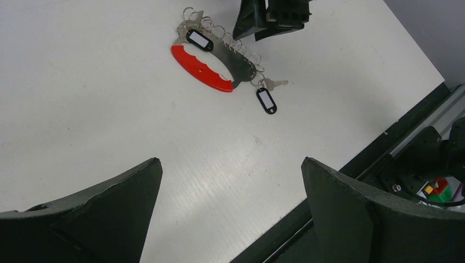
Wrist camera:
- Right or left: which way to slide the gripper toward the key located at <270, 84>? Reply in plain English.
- To grasp the key located at <270, 84>, the jaws have to slide right.
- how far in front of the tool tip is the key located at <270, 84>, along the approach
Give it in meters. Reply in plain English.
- Ignoring sideways offset, the key located at <270, 84> is ahead of the fingertips along the gripper's pointing direction by 0.245 m.
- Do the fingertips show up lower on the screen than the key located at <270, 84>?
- Yes.
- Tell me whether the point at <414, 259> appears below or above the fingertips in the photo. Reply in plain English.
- The point at <414, 259> appears below the fingertips in the photo.
